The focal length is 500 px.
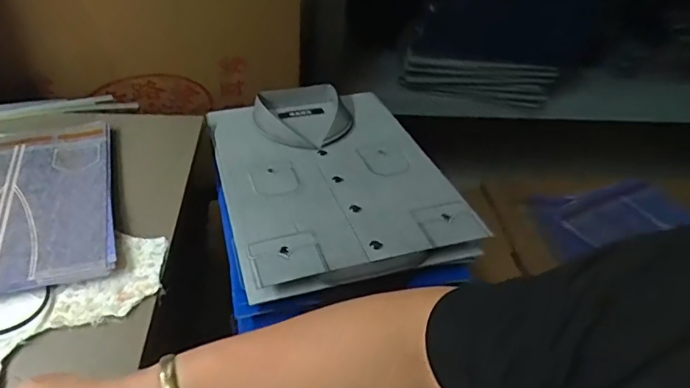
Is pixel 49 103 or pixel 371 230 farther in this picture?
pixel 49 103

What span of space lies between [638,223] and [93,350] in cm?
114.3

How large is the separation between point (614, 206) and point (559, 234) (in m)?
0.173

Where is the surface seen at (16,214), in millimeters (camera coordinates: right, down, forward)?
(-360, 23, 552)

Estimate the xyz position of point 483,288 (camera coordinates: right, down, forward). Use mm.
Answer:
(100, 68, 363)

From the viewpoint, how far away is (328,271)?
0.542 metres

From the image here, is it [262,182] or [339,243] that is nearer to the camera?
[339,243]

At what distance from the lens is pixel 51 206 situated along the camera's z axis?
56.5cm

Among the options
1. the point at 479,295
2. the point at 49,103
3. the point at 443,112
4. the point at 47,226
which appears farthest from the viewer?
the point at 443,112

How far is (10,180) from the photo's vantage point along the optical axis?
596 mm

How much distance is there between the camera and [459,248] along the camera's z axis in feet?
1.941

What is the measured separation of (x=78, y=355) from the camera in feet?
1.480

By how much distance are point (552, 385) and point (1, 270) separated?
19.67 inches

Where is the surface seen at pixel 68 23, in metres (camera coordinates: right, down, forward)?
(-0.586, -0.363, 1.070)

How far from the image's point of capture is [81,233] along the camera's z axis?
20.97 inches

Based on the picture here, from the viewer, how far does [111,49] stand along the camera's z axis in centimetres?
111.2

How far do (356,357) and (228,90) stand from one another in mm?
758

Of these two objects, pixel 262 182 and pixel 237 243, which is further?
pixel 262 182

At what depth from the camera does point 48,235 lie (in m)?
0.530

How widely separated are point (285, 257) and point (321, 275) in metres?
0.047

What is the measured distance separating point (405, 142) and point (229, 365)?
49.3 centimetres

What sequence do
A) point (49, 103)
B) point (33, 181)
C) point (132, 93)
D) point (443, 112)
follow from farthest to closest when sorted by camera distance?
point (443, 112) > point (132, 93) > point (49, 103) > point (33, 181)

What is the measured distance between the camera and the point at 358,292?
0.573 m
